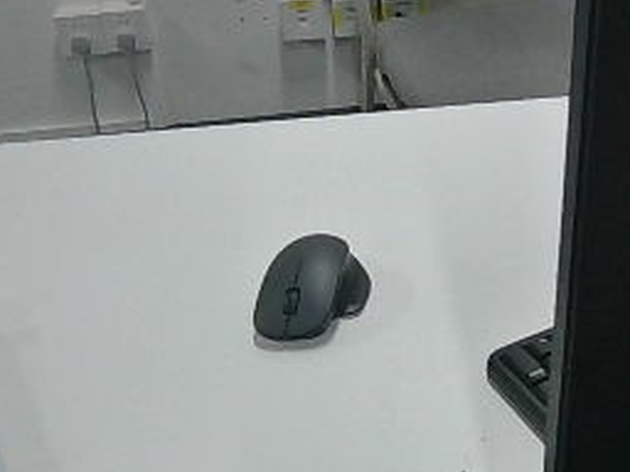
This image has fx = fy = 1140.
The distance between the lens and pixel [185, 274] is 88.9 cm.
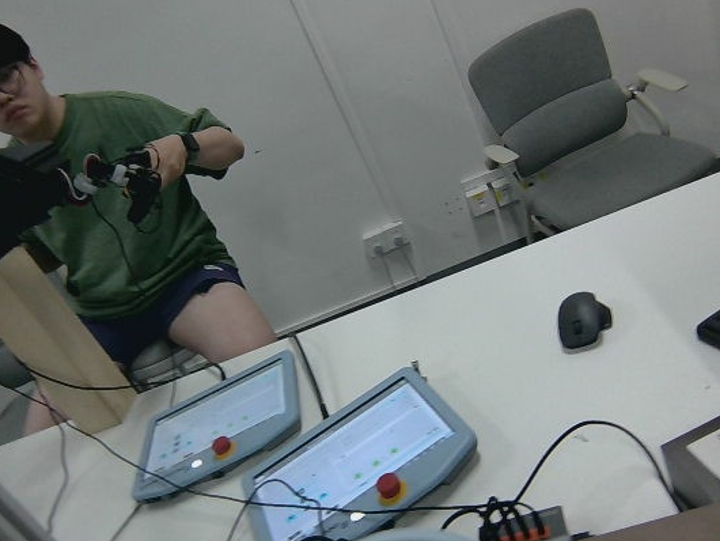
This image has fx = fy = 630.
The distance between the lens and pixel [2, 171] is 104.2 cm.
